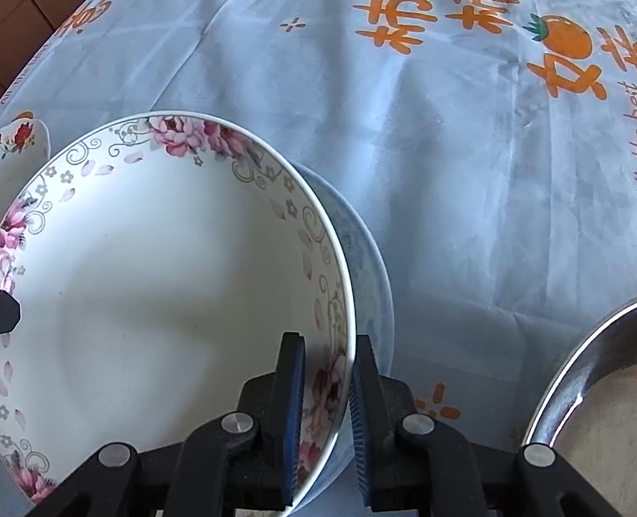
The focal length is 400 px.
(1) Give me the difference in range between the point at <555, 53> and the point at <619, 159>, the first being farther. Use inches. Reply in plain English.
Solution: Seen from the camera, the point at <555, 53> lies further off than the point at <619, 159> by about 1.5 in.
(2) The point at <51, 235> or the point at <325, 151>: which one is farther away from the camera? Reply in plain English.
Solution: From the camera's viewpoint, the farther of the point at <51, 235> and the point at <325, 151> is the point at <325, 151>.
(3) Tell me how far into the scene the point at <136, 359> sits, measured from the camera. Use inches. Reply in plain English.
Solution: The z-distance from the camera to the point at <136, 359> is 6.0 in.
